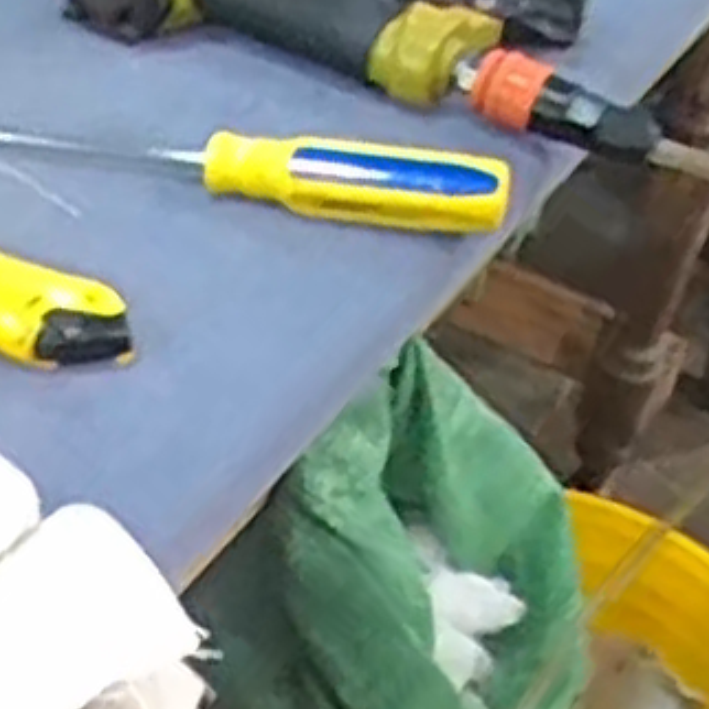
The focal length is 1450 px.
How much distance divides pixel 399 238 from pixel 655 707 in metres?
0.634

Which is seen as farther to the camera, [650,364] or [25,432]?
[650,364]

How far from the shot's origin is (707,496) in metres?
1.548

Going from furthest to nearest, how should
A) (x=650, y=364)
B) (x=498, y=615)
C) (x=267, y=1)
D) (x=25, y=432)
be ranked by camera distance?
(x=650, y=364) > (x=498, y=615) > (x=267, y=1) > (x=25, y=432)

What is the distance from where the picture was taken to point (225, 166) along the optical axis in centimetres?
55.2

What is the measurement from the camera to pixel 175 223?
21.58 inches

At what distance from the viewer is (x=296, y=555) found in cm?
61.9

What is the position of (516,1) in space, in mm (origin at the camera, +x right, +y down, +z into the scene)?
(72, -158, 670)

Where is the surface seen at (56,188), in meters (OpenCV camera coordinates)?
(-0.115, -0.064, 0.557)

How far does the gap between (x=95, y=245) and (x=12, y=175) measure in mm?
54

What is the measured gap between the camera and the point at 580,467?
1594mm

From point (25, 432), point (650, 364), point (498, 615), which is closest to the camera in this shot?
point (25, 432)

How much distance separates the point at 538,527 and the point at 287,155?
30.9 centimetres

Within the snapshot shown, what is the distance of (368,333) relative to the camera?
0.529 metres

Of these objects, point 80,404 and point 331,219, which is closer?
point 80,404

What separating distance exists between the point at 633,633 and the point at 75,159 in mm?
651

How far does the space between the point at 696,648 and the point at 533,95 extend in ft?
1.817

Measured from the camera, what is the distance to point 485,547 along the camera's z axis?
75.8cm

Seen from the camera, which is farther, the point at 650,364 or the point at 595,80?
the point at 650,364

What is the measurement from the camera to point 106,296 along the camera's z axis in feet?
1.620

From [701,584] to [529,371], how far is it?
0.579m

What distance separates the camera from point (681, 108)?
1201mm

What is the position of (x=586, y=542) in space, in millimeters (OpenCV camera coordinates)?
(169, 137, 1062)
